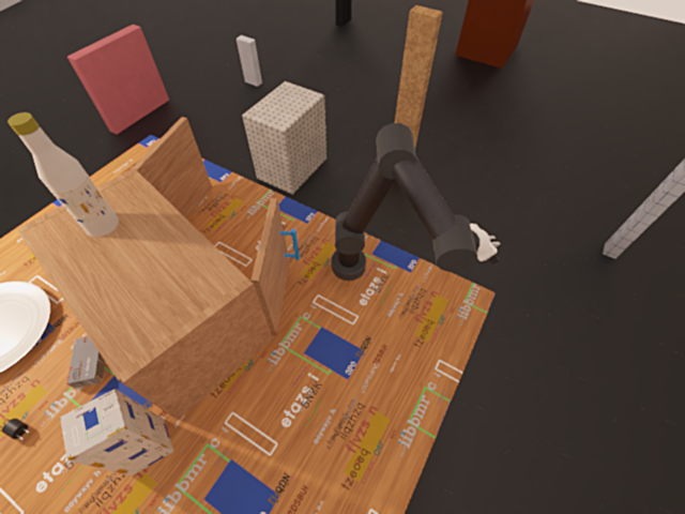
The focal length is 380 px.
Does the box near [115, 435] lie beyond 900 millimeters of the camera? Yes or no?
no

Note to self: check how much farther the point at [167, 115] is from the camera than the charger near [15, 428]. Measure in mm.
1712 millimeters

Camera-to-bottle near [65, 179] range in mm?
602 millimeters

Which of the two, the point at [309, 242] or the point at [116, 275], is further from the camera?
the point at [309, 242]

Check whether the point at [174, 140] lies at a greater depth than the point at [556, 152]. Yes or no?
no

